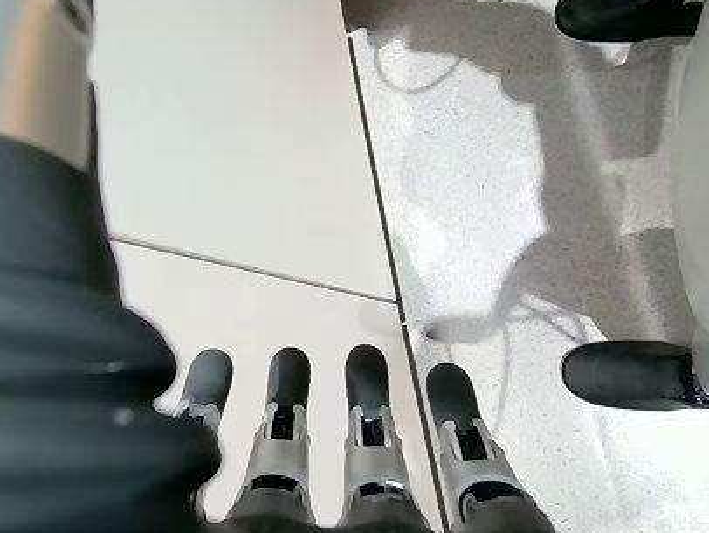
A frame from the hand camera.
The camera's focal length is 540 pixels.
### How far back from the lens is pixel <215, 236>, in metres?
0.278 metres

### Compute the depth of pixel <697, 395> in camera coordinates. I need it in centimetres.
49.2 centimetres

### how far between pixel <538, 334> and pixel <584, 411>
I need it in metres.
0.076 metres

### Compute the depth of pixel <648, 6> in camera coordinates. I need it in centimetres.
54.3 centimetres

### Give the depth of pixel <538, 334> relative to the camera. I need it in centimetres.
54.3 centimetres

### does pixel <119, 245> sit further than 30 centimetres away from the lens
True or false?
false

